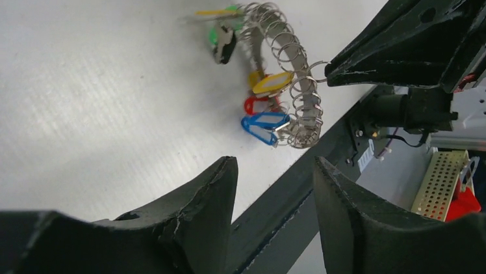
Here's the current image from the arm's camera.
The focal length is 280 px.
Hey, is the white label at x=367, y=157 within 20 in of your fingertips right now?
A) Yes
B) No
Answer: A
